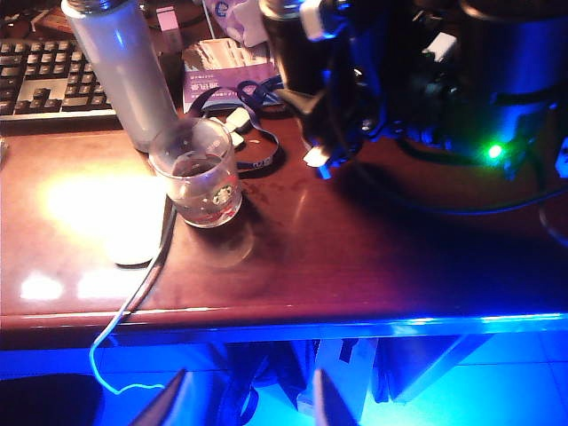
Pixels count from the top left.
Input: How does the thermos seen at column 292, row 61 compare with the lanyard seen at column 253, row 143 in distance from the camera? Pick closer or farther.
A: farther B: closer
Output: B: closer
Input: Hey, in this wrist-cam shot, is the thermos seen at column 292, row 61 down or up from the cup seen at column 198, row 174?
A: down B: up
Output: B: up
Input: Pick right or left: where is the thermos seen at column 292, row 61 relative to the cup seen at column 198, row 174 in the photo?
A: left B: right
Output: B: right
Input: Where the cup seen at column 198, row 174 currently is, that's where the lanyard seen at column 253, row 143 should go; what's the move in the camera's left/right, up/down and forward/back directions?
A: left: 4.3 cm, up: 5.1 cm, back: 11.3 cm B: right: 4.3 cm, up: 5.1 cm, back: 11.3 cm C: left: 4.3 cm, down: 5.1 cm, back: 11.3 cm D: right: 4.3 cm, down: 5.1 cm, back: 11.3 cm
Output: C: left: 4.3 cm, down: 5.1 cm, back: 11.3 cm
